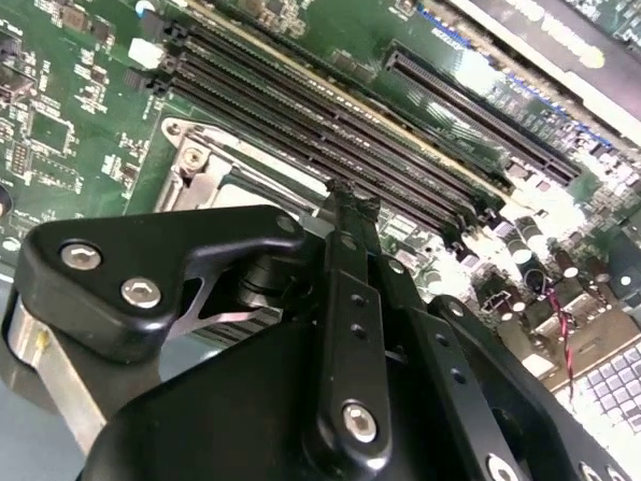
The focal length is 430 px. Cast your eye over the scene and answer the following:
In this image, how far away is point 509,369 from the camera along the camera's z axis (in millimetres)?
98

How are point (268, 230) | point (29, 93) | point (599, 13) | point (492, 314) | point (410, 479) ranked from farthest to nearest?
point (492, 314) → point (29, 93) → point (599, 13) → point (268, 230) → point (410, 479)

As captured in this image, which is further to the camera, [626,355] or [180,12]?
[626,355]

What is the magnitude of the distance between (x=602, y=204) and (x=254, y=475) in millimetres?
191

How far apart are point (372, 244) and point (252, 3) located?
9.2 cm

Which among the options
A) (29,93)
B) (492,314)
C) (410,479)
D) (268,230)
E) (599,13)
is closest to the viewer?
(410,479)

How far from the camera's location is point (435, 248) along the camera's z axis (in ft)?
0.667

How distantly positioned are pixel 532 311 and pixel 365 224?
12.9cm

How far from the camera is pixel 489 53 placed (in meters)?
0.086

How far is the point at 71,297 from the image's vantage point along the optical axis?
2.59 inches

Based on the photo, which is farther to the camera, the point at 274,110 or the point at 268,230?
the point at 274,110

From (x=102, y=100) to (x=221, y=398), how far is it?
14.8 centimetres

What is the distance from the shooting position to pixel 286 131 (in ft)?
0.561

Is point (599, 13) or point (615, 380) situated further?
point (615, 380)

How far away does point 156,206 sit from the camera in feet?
0.622

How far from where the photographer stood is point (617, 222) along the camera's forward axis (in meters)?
0.191

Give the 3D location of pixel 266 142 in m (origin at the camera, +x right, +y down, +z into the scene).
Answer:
(-0.022, -0.039, 0.170)

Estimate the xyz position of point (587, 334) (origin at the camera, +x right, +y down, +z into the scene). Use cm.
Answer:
(12.8, 4.5, 20.3)

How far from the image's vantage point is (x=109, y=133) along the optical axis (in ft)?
0.572

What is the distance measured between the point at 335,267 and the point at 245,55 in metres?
0.091

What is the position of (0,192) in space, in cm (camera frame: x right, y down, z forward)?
(-14.6, -2.2, 19.0)

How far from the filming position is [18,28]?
0.151m

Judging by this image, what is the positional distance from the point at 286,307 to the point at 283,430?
0.156 feet
